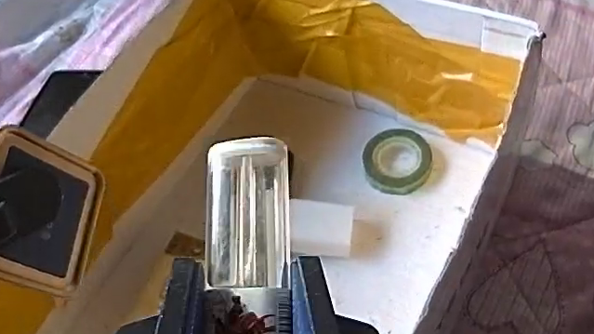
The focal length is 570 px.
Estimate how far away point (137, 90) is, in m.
0.367
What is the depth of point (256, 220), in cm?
12.8
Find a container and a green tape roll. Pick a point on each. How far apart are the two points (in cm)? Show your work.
Container: at (512, 107), depth: about 24.4 cm
Green tape roll: at (398, 160), depth: about 38.1 cm
Gap across the image: about 3.7 cm
Depth gap = 38.1 - 24.4 = 13.7 cm
Distance = sqrt(gap across the image^2 + depth gap^2) = sqrt(3.7^2 + 13.7^2) = 14.2 cm
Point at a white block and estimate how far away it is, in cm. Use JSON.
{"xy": [326, 230], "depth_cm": 34.6}
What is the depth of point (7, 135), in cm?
16.8
